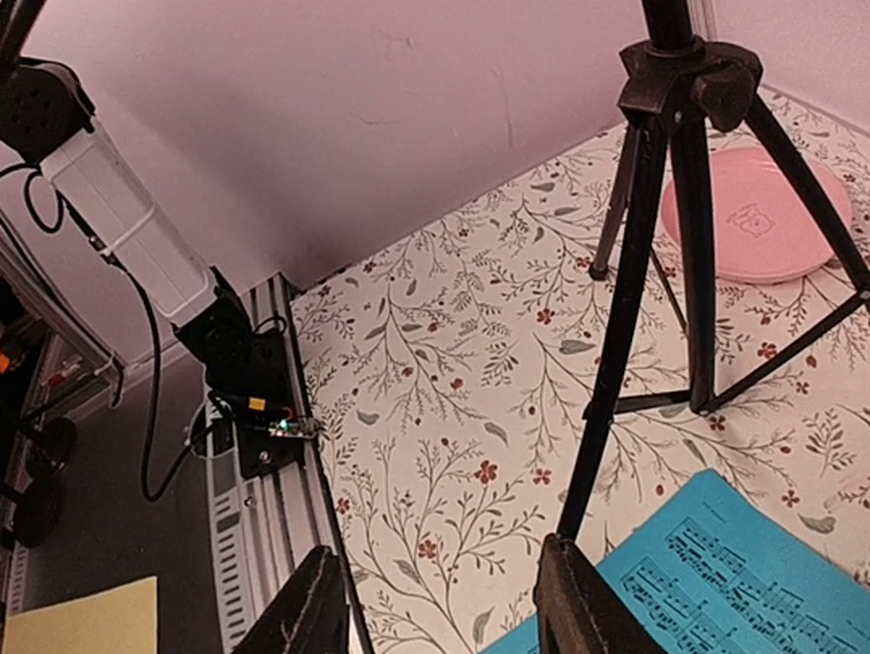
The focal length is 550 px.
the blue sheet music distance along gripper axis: 11.1cm
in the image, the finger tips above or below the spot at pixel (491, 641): Above
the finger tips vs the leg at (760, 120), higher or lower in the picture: Lower
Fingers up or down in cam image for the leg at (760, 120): Up
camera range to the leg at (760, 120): 20.3cm
